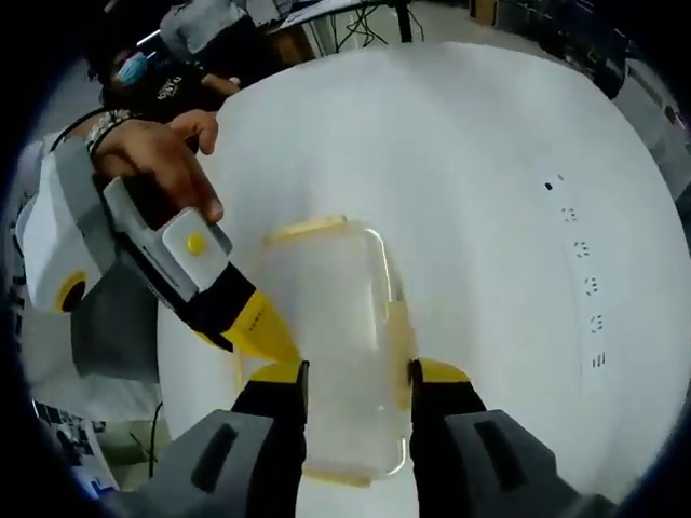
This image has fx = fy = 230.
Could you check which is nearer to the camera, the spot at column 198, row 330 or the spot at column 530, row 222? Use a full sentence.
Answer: Measured from the camera, the closer of the spot at column 198, row 330 and the spot at column 530, row 222 is the spot at column 198, row 330.
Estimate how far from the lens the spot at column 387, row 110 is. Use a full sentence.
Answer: The camera is separated from the spot at column 387, row 110 by 28 cm.
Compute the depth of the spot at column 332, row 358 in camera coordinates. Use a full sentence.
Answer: The spot at column 332, row 358 has a depth from the camera of 20 cm.
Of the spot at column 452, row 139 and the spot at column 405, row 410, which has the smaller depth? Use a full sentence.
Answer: Of the spot at column 452, row 139 and the spot at column 405, row 410, nearest the camera position is the spot at column 405, row 410.
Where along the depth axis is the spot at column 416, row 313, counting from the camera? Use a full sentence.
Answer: Relative to the camera, the spot at column 416, row 313 sits at a depth of 19 cm.
